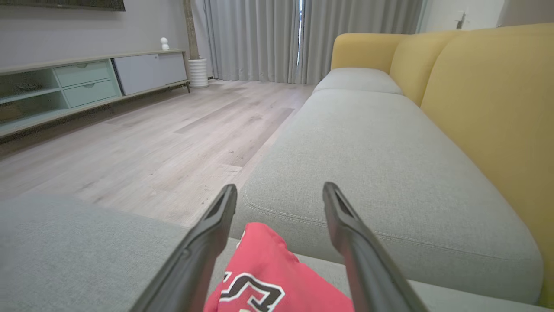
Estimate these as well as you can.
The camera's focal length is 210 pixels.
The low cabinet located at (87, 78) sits 159.7cm from the camera.
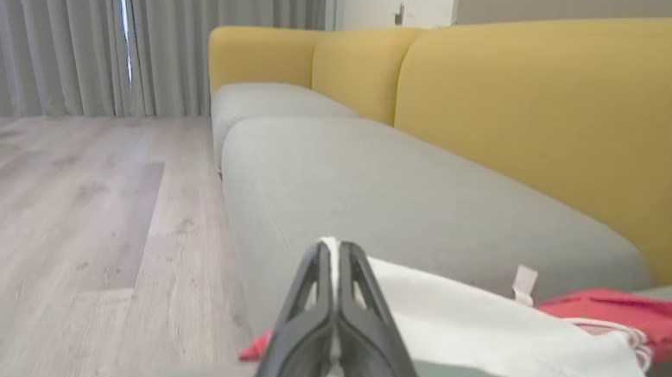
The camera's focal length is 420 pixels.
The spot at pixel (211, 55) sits 258.0cm from the camera.
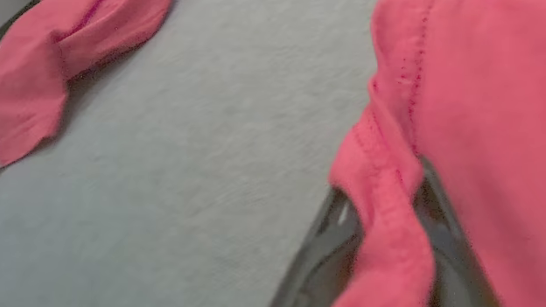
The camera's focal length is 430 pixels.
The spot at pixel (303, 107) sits 19.8cm from the camera.
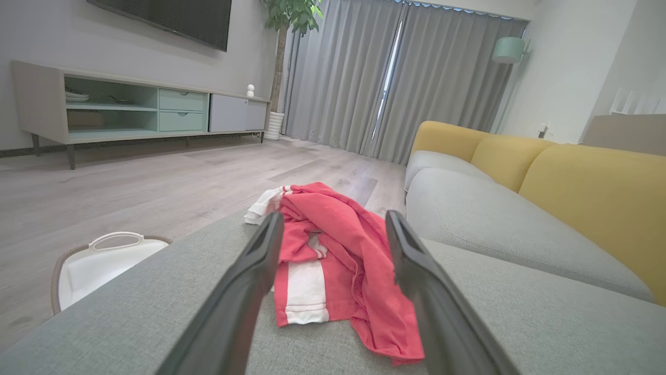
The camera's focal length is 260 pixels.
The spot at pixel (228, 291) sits 6.7cm from the camera.
